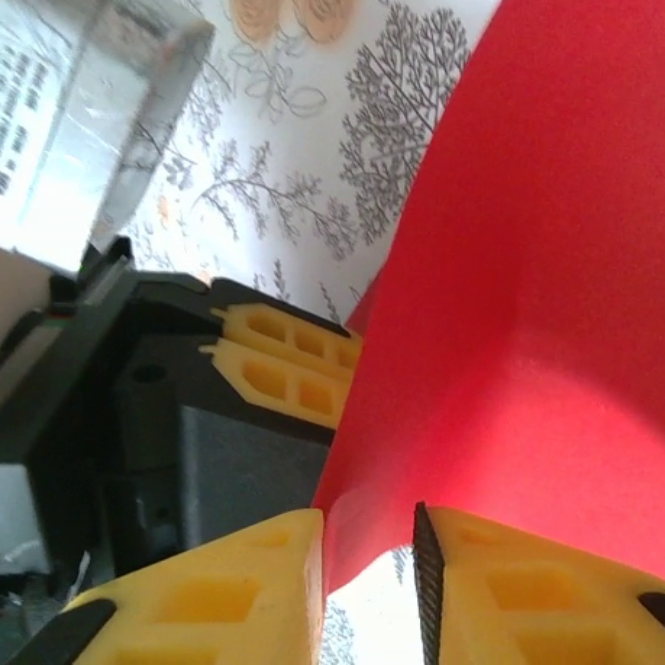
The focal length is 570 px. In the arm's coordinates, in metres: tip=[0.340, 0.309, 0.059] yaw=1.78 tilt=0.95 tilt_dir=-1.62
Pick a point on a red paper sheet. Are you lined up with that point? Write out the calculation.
Red paper sheet: at (591, 371)
Where the gripper would land if lowered vertically: (529, 459)
Offset right in the image ≈ 0.012 m
Offset up in the image ≈ 0.021 m
Image right, in the arm's axes = (cos(yaw), sin(yaw)) = (cos(1.78), sin(1.78)) = (-0.208, 0.978)
Image up, in the arm's axes = (-sin(yaw), cos(yaw)) = (-0.978, -0.208)
Move = offset right × image right + offset up × image up = 0.012 × (-0.208, 0.978) + 0.021 × (-0.978, -0.208) = (-0.023, 0.007) m
Goal = tip + move = (0.340, 0.309) + (-0.023, 0.007) = (0.317, 0.316) m
Distance to move = √((-0.023)² + 0.007²) = 0.024 m
Lined up (within 0.02 m)? 0.024 ≥ 0.02, so no
